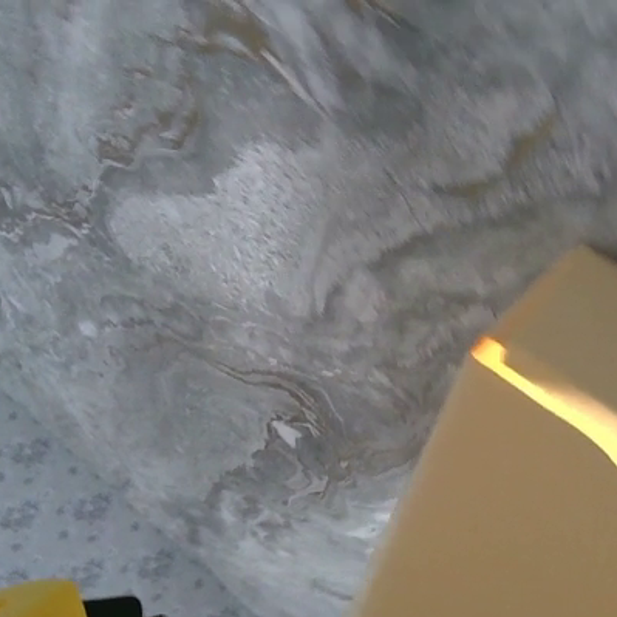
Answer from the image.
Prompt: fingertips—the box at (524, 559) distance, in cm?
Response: approx. 2.3 cm

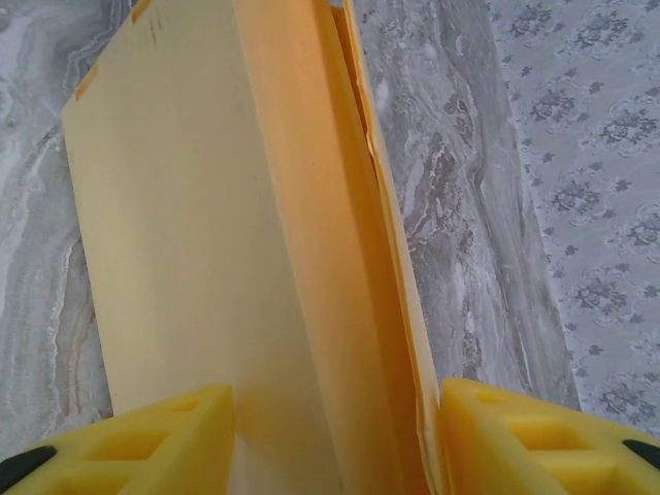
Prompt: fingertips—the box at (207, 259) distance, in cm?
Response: approx. 4.5 cm

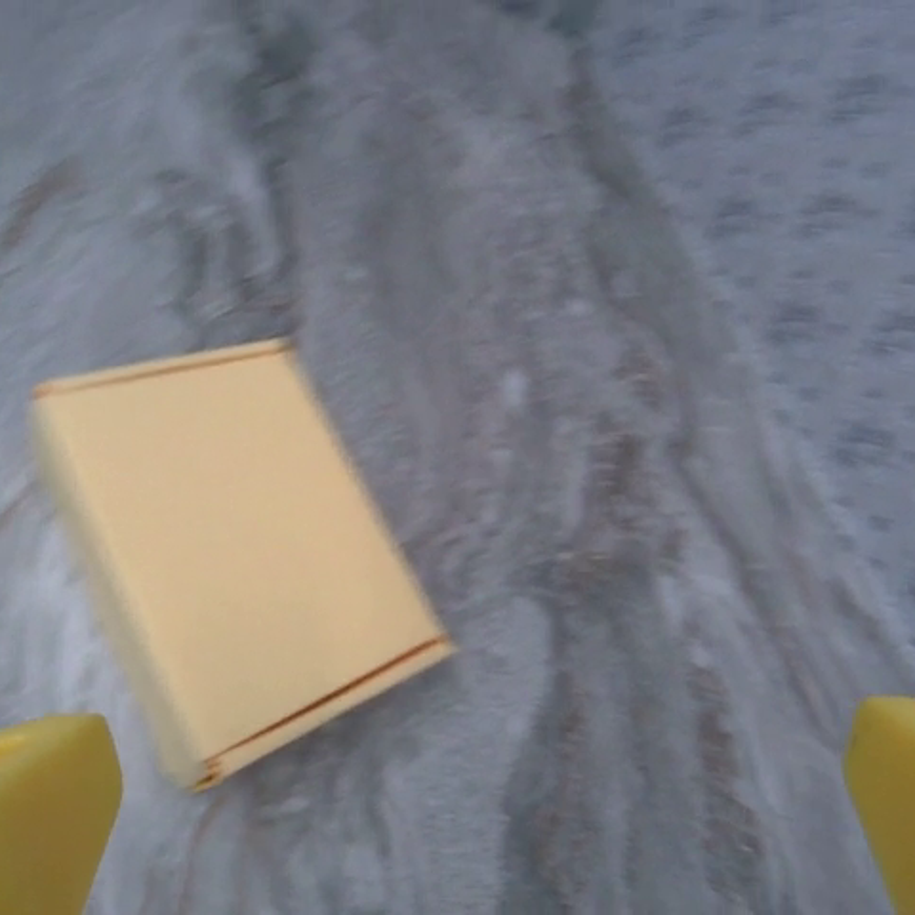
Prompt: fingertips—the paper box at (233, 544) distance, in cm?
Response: approx. 19.6 cm

